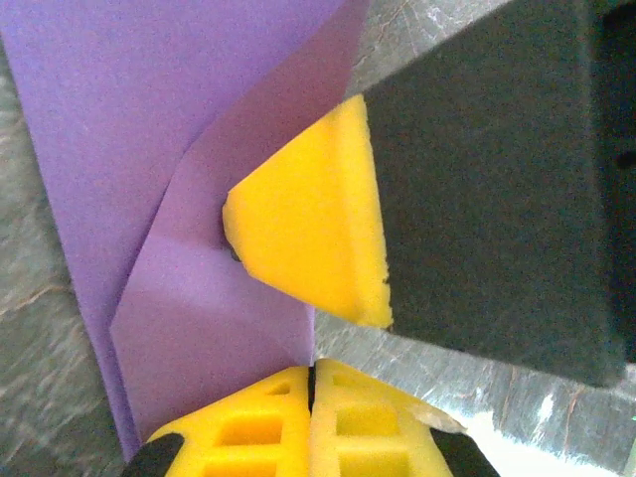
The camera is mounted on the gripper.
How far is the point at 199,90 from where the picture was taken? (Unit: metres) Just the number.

0.082

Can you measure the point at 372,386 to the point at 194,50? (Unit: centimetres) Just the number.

7.8

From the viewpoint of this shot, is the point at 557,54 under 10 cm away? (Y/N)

Y

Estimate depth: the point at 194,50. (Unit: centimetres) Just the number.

8.1

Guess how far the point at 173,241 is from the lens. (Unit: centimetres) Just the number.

7.8

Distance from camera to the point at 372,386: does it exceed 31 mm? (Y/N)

Y

